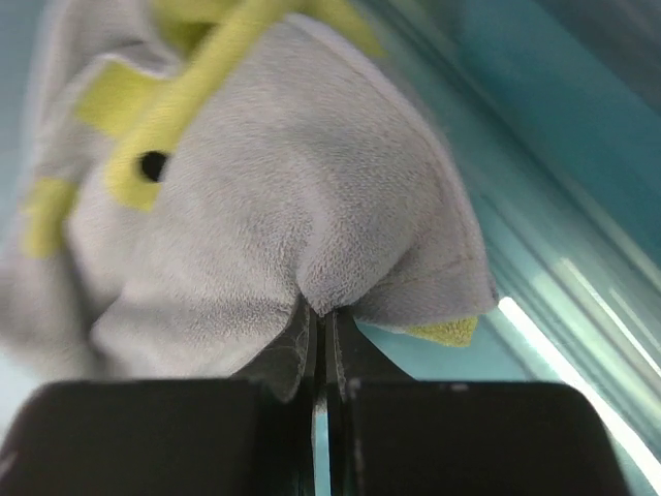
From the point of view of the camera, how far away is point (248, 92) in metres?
0.136

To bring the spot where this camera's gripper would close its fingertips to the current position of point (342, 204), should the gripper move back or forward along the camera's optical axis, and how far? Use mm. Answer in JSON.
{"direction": "back", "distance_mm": 28}

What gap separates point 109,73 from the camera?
0.156 meters

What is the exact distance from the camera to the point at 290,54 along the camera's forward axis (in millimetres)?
132

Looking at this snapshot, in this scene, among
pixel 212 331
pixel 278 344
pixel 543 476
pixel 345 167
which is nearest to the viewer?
pixel 543 476

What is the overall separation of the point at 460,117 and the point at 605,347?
98 mm

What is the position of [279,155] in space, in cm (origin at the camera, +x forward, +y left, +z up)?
(13.2, 1.6, 3.0)

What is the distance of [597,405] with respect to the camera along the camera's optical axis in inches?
5.75

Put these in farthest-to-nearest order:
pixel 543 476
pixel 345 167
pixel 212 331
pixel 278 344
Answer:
pixel 212 331 → pixel 345 167 → pixel 278 344 → pixel 543 476

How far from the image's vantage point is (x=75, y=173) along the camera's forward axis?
0.568 ft

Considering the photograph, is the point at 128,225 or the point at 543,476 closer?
the point at 543,476

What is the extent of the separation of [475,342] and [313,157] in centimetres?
9.6

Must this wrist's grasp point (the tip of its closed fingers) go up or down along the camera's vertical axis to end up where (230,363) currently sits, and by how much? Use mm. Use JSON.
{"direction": "down", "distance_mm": 20}

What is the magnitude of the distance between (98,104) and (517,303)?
0.182 m

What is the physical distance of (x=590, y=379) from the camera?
146mm

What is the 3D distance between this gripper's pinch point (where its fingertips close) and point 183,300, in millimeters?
53

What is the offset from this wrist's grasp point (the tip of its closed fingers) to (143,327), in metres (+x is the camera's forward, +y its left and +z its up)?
(0.015, 0.074, -0.011)

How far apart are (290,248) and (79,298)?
0.117m

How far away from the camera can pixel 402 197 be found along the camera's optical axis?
0.126m

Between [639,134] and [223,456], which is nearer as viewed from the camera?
[223,456]

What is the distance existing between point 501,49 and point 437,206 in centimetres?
6.3

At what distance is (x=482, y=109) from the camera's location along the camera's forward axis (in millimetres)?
146

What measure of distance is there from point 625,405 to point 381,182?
0.119m

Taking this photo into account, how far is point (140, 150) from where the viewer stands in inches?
6.00

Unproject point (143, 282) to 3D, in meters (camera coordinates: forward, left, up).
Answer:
(0.165, 0.076, -0.014)

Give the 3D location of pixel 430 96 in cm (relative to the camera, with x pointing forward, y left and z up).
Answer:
(15.1, -3.8, 5.7)

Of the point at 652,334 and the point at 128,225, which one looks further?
the point at 128,225
